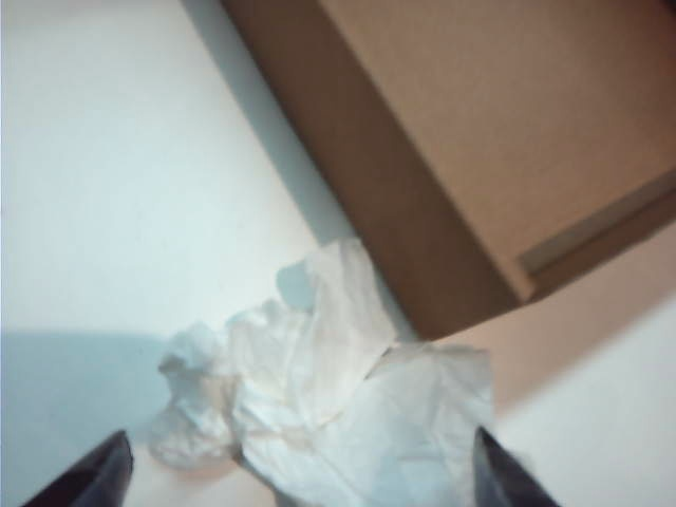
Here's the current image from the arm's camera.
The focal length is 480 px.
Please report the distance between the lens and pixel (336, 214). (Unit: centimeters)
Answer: 16.4
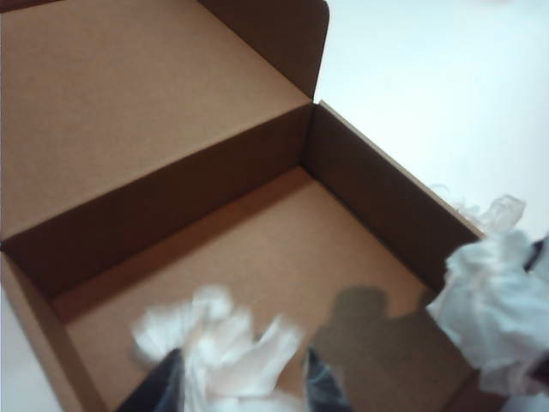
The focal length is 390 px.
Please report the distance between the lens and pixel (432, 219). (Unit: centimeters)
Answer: 23.2
